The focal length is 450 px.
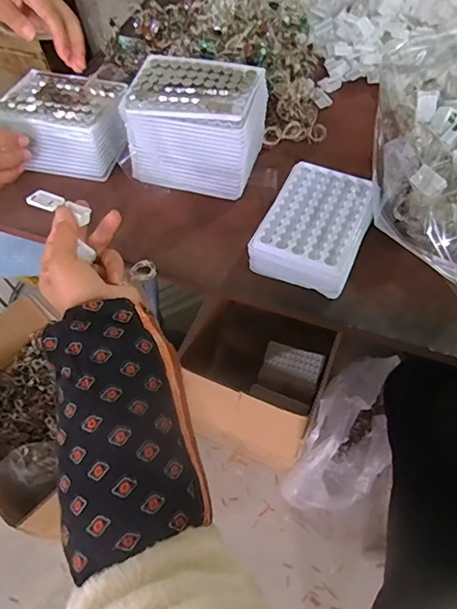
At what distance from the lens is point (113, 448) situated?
0.297 metres

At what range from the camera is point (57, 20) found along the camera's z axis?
49.7 cm

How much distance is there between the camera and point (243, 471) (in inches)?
40.89

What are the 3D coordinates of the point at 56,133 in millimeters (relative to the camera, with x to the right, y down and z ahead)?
(-186, -185, 487)

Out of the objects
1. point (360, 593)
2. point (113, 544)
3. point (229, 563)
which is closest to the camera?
point (113, 544)

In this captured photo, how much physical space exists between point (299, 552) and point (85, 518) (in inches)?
32.04

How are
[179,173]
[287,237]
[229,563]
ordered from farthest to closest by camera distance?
[179,173] → [287,237] → [229,563]

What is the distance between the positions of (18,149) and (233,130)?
0.227m

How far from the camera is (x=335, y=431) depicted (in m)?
0.890

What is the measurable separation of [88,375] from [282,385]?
2.318 ft

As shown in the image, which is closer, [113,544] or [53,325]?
[113,544]

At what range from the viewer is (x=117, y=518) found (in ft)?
0.920

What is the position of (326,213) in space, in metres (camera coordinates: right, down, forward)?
(0.096, -0.089, 0.442)

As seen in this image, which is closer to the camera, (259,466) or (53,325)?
(53,325)

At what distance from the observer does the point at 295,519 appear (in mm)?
985

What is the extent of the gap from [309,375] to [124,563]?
30.12 inches

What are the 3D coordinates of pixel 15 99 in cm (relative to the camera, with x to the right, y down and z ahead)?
(-23.8, -23.0, 50.6)

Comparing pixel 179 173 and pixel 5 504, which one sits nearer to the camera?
pixel 179 173

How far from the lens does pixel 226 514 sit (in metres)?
1.015

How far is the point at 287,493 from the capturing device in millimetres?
950

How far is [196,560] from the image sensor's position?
0.288m

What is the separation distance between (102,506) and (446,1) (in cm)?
65.2
